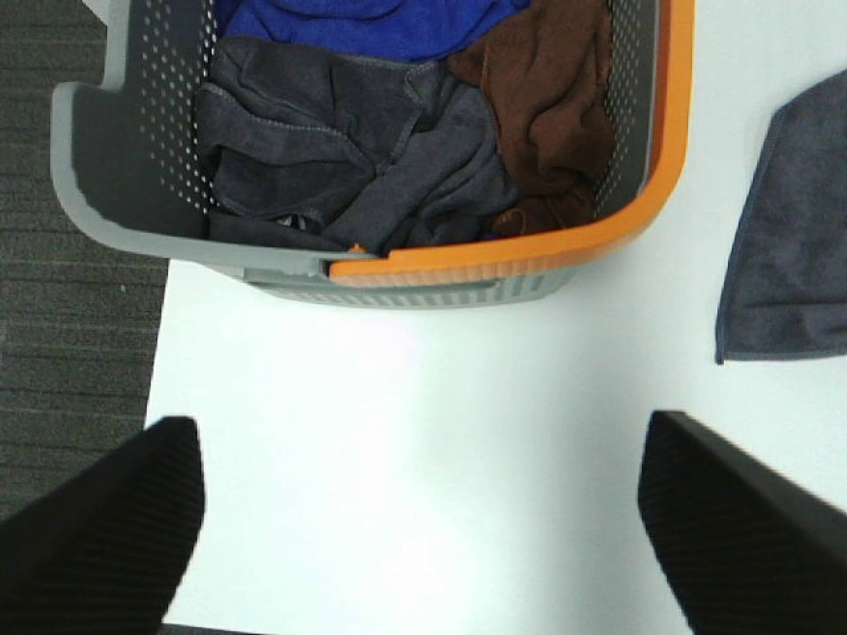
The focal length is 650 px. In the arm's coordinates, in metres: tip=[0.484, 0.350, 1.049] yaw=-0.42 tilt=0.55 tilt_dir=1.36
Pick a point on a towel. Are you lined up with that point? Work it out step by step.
Towel: at (794, 253)
Spot straight below the gripper: (470, 420)
Gap right in the picture ~ 0.212 m
Gap up in the picture ~ 0.111 m
Picture right, in the arm's axes = (cos(yaw), sin(yaw)) = (cos(-0.42), sin(-0.42)) = (0.913, -0.408)
Picture up, in the arm's axes = (-sin(yaw), cos(yaw)) = (0.408, 0.913)
Move = gap right * picture right + gap up * picture up = 0.212 * (0.913, -0.408) + 0.111 * (0.408, 0.913) = (0.239, 0.015) m
Goal = tip + move = (0.484, 0.350) + (0.239, 0.015) = (0.723, 0.365) m
Length of the move = sqrt(0.239**2 + 0.015**2) = 0.239 m
Lined up (within 0.02 m)? 0.239 >= 0.02, so no
